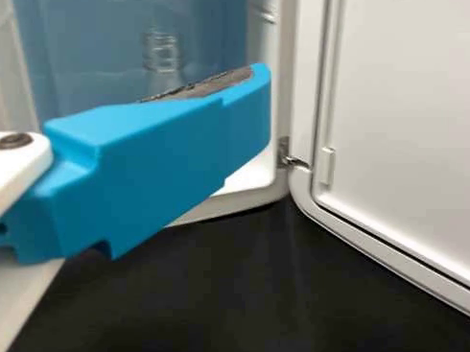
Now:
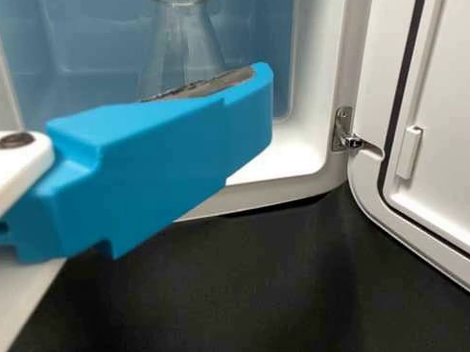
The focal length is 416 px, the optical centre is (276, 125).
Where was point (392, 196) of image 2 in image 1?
[319, 197]
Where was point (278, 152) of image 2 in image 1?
[240, 173]
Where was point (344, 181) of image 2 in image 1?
[288, 191]
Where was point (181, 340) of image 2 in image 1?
[174, 301]
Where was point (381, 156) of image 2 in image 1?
[310, 170]
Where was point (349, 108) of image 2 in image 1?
[288, 137]
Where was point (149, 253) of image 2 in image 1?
[147, 249]
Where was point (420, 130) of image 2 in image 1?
[333, 150]
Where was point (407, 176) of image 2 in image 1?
[327, 182]
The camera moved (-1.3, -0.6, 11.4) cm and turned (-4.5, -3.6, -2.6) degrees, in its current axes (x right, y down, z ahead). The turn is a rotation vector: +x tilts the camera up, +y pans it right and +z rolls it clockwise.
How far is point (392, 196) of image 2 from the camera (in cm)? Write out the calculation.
In image 1: (319, 197)
Lens distortion: small
With the camera's turn undone = (319, 197) rotated by (4.5, 3.6, 2.6) degrees = (342, 167)
Parallax in x = 342 - 392 = -50 px
Pixels from centre = 342 - 276 = 66 px
Depth = (focal length * move right - pixels from centre * move ahead) / parallax = (416 * (-1.3) - 66 * 11.4) / (-50) = (-540.8 - 752.4) / (-50) = -1293.2 / (-50) = 25.9 cm
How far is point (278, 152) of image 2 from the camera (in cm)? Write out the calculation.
In image 1: (240, 173)
Lens distortion: small
With the camera's turn undone = (240, 173) rotated by (4.5, 3.6, 2.6) degrees = (265, 139)
Parallax in x = 265 - 278 = -13 px
Pixels from centre = 265 - 276 = -11 px
Depth = (focal length * move right - pixels from centre * move ahead) / parallax = (416 * (-1.3) - (-11) * 11.4) / (-13) = (-540.8 - (-125.4)) / (-13) = -415.4 / (-13) = 32.0 cm
